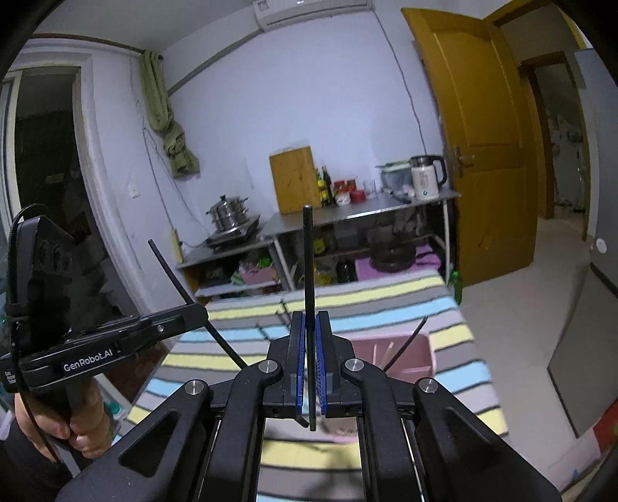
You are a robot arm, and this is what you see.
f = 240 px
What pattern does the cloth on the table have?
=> It has stripes in yellow, blue, grey and white.
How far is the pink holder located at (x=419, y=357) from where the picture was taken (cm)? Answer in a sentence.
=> Judging by eye, the pink holder located at (x=419, y=357) is 28 centimetres from the camera.
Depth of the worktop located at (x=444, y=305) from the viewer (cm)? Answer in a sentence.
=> The range from the camera to the worktop located at (x=444, y=305) is 47 centimetres.
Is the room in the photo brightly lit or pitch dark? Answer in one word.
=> Bright
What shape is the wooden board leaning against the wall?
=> Roughly rectangular
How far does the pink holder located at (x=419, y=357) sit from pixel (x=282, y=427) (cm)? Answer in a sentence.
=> Going straight from pixel (x=282, y=427) to the pink holder located at (x=419, y=357) covers 25 centimetres.
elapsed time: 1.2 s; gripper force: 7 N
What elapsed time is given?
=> 1.2 s
